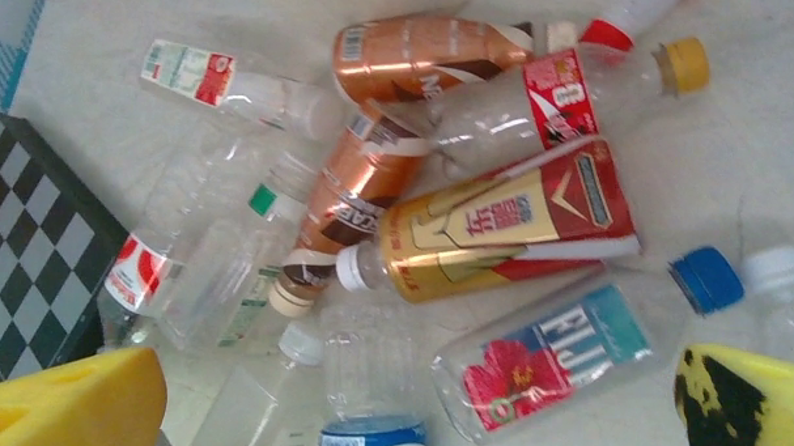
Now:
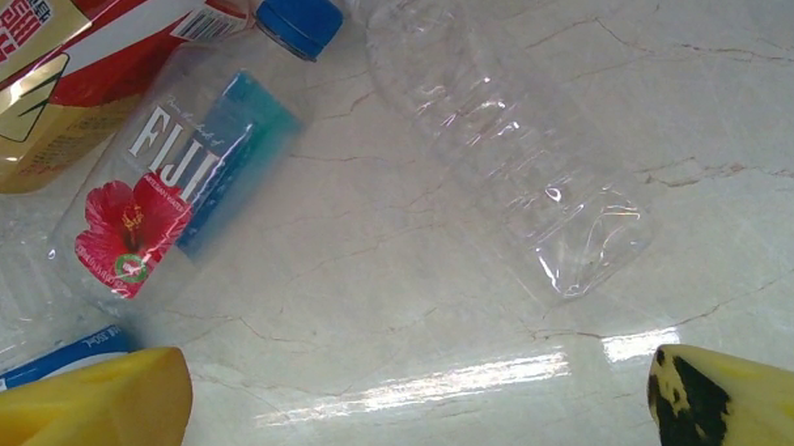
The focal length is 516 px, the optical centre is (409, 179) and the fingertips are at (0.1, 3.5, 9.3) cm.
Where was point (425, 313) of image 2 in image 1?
out of view
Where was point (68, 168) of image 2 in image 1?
[450, 300]
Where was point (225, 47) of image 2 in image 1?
[646, 286]
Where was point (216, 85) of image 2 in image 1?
[636, 314]
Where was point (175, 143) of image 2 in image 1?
[584, 340]
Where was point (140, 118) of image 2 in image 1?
[556, 305]
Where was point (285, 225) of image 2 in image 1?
[603, 419]
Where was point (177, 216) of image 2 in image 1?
[557, 390]
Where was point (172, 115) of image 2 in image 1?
[590, 319]
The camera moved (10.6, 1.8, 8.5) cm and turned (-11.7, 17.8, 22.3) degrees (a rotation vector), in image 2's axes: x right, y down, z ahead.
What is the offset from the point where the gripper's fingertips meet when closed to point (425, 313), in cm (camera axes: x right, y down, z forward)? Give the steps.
In image 1: out of view, so can't triangulate
Depth: about 23.8 cm
Right of the camera = (x - centre x) * depth / focal length = (425 - 409) * 23.8 / 516 = 0.7 cm
Down from the camera = (y - centre y) * depth / focal length = (313 - 179) * 23.8 / 516 = 6.2 cm
Offset = (right, down, depth) - fingertips = (0.7, 6.2, 23.8) - (0.1, 3.5, 9.3) = (0.6, 2.7, 14.5) cm
Between the fingers? no
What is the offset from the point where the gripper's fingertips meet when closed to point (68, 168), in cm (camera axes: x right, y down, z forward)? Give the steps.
In image 1: (450, 300)
Lens distortion: small
Without the rotation = (450, 300) rotated by (11.7, -17.8, -22.3) degrees = (315, 202)
Parallax in x = 315 - 68 = 247 px
Pixels from centre = 315 - 409 = -94 px
Depth = (focal length * move right - pixels from centre * move ahead) / parallax = (516 * 10.6 - (-94) * 8.5) / 247 = (5469.6 - (-799)) / 247 = 6268.6 / 247 = 25.4 cm
Right of the camera: about -17.0 cm
Down from the camera: about -0.6 cm
Offset = (right, down, depth) - fingertips = (-17.0, -0.6, 25.4) - (0.1, 3.5, 9.3) = (-17.1, -4.1, 16.1) cm
Between the fingers? no
